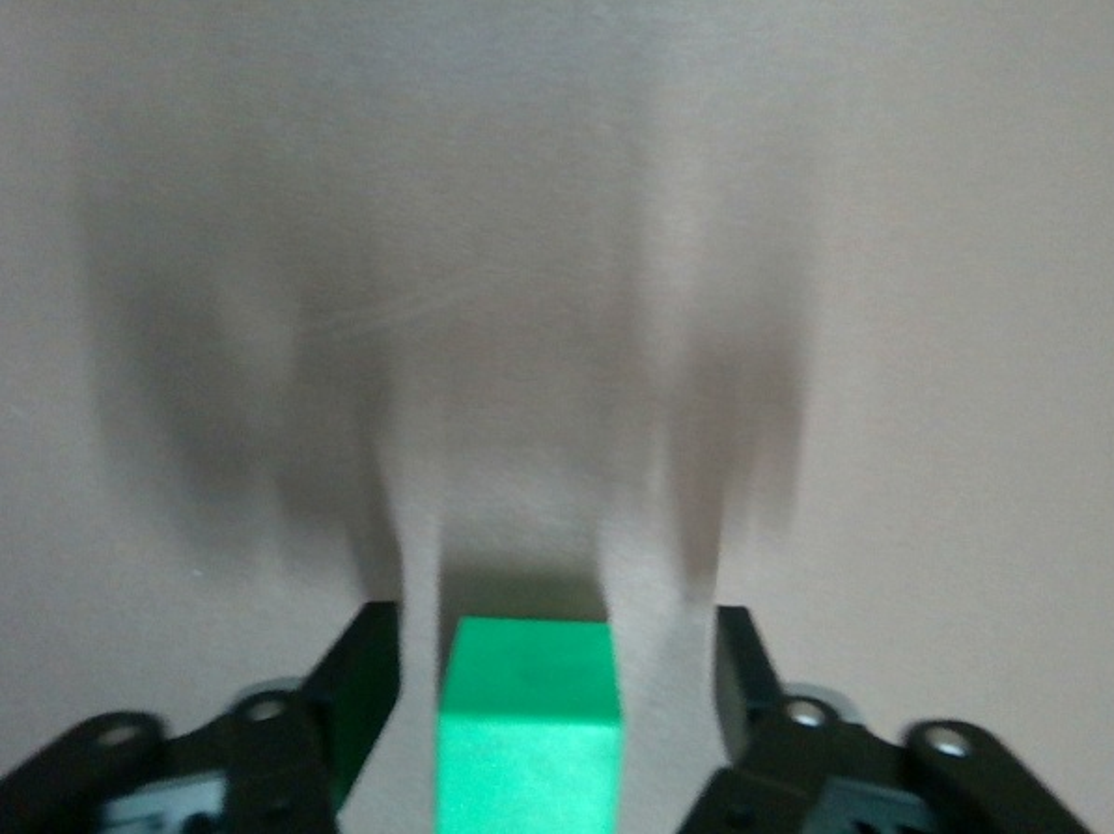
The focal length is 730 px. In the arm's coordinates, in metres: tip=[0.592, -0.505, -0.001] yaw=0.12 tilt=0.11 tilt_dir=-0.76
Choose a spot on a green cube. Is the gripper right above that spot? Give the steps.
Green cube: pixel (529, 722)
Spot straight below the gripper: (557, 667)
Error right in the image ~ -0.006 m
Error up in the image ~ 0.009 m (measured in the arm's xy plane; from this camera angle, the point appears below the landing spot)
Image right, in the arm's axes = (cos(yaw), sin(yaw)) = (cos(0.12), sin(0.12)) = (0.993, 0.120)
Image up, in the arm's axes = (-sin(yaw), cos(yaw)) = (-0.120, 0.993)
Move = error right * image right + error up * image up = -0.006 * (0.993, 0.120) + 0.009 * (-0.120, 0.993) = (-0.007, 0.008) m
Target = tip + move = (0.592, -0.505) + (-0.007, 0.008) = (0.585, -0.497) m
Length of the move = sqrt((-0.007)**2 + 0.008**2) = 0.011 m
Lined up (within 0.02 m)? 0.011 < 0.02, so yes
